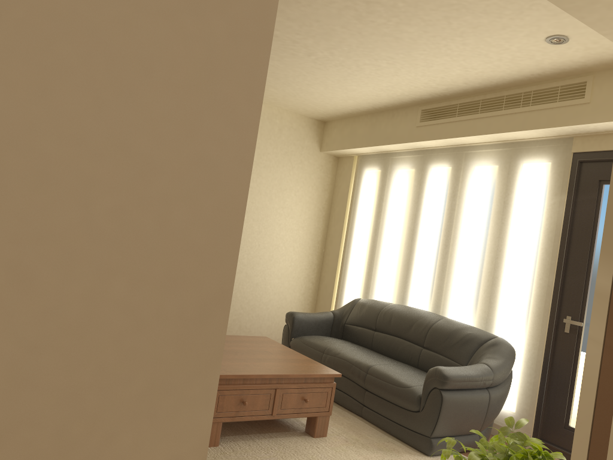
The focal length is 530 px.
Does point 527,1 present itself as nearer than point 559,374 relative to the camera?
Yes

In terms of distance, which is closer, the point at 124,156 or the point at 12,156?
the point at 12,156

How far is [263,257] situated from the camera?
261 inches

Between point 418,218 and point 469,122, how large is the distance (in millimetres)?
1207

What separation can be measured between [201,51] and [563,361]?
14.4 ft

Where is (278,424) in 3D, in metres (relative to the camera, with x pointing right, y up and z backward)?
(-0.21, -1.48, -4.04)

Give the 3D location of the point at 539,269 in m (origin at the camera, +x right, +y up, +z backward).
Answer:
(1.95, -0.33, -4.44)

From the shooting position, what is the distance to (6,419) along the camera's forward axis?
482mm

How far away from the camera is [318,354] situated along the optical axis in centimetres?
509

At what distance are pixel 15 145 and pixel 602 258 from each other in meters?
1.18

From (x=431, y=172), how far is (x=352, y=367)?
2.26 metres

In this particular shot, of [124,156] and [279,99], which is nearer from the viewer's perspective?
[124,156]

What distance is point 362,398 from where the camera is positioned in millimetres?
4508

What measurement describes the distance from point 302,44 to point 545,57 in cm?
186

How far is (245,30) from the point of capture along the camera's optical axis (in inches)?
22.9

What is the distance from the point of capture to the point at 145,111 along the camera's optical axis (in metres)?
0.53

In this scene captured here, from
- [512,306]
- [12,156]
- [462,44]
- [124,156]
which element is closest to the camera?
[12,156]

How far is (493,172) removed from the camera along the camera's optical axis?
4.97m

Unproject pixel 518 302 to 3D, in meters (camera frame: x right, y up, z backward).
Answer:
(1.82, -0.62, -4.56)

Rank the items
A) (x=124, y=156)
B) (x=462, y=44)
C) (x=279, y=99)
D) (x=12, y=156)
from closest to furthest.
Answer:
(x=12, y=156) < (x=124, y=156) < (x=462, y=44) < (x=279, y=99)

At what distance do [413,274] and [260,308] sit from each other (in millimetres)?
2054

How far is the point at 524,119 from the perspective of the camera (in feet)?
14.6

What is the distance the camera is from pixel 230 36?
0.57m
